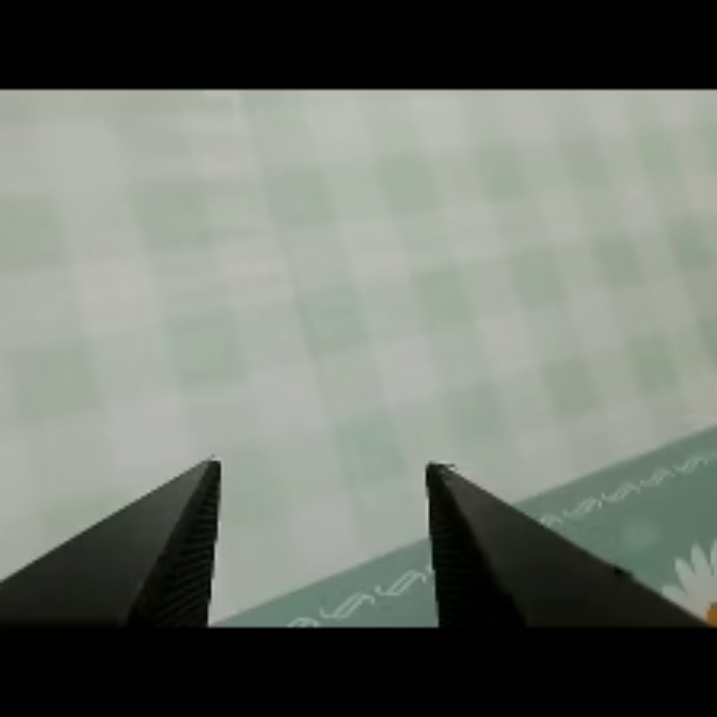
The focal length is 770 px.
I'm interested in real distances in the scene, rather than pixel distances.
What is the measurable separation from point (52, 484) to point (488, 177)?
1.128 ft

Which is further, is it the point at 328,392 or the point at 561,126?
the point at 561,126

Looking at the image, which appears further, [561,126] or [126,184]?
[561,126]

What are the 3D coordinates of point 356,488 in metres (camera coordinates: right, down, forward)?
(0.013, 0.066, 0.430)

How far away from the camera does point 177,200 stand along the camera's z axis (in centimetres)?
42.9

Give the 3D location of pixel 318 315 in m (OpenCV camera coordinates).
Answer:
(-0.009, -0.032, 0.446)

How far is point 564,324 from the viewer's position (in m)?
0.522

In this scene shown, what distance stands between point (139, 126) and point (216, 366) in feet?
0.470

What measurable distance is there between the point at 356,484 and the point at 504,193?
0.769ft

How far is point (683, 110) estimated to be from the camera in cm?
63.4

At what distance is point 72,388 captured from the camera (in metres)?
0.381

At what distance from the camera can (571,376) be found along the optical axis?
1.688 feet

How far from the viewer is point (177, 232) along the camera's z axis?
0.424 m

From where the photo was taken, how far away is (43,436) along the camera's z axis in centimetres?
37.0

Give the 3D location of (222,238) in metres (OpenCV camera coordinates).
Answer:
(-0.063, -0.075, 0.434)

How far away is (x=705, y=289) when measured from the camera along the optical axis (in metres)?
0.591

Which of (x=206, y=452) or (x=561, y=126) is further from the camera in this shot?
(x=561, y=126)

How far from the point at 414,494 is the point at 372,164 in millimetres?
209

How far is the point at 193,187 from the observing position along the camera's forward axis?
0.435 m

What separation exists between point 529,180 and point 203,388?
285 mm

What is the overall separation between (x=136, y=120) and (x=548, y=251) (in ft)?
0.934
